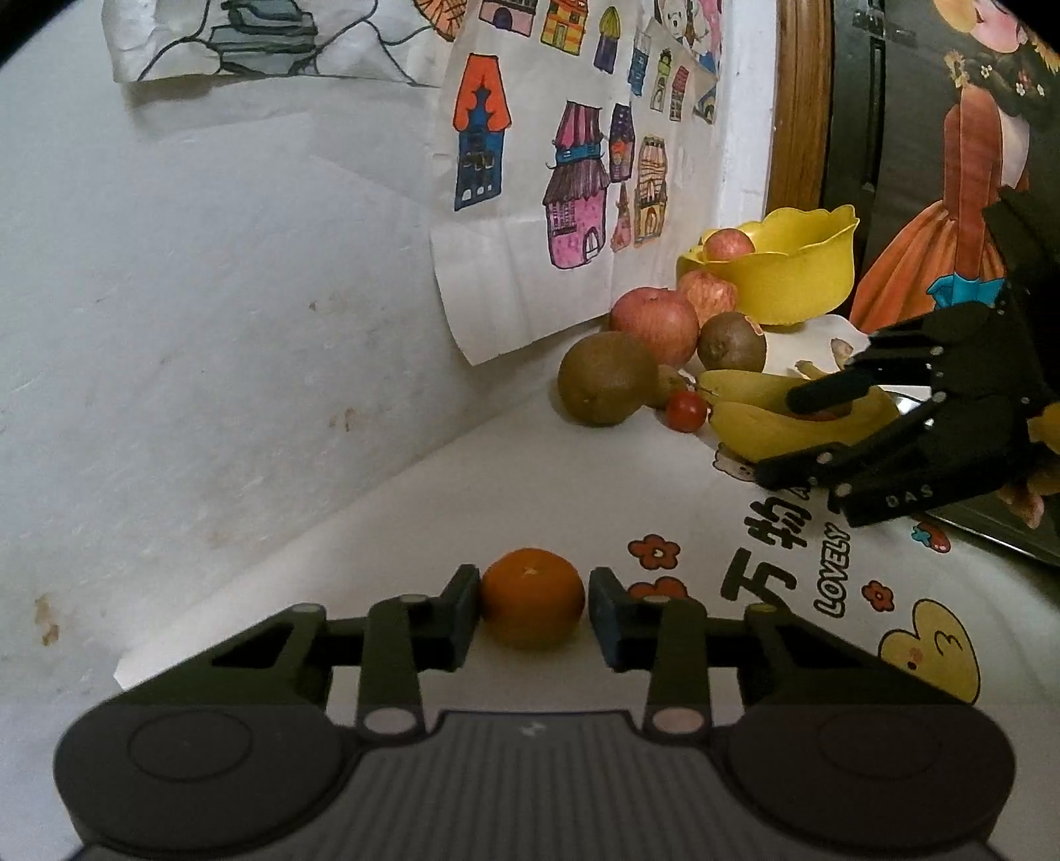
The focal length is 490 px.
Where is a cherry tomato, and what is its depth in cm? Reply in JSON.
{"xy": [686, 410], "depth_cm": 27.5}
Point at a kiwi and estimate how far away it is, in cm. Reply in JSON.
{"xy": [609, 378], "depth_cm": 26.2}
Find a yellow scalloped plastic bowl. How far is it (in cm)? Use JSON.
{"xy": [796, 276], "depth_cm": 41.4}
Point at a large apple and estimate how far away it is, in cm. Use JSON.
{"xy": [656, 315], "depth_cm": 33.1}
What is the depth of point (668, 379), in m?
0.29
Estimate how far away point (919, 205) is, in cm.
60.8
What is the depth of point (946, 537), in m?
0.21
